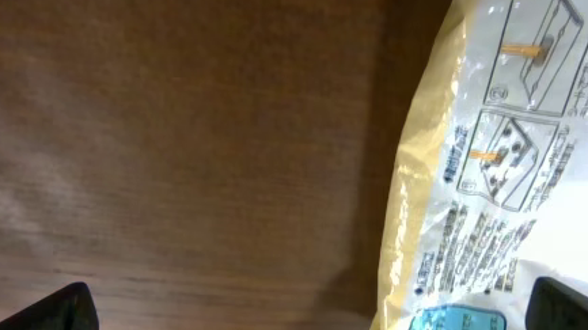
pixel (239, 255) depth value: 0.186 m
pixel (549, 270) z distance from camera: 0.146 m
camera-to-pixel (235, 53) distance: 0.145 m
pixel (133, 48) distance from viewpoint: 0.147 m
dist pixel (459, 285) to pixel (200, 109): 0.110 m
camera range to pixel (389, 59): 0.142 m
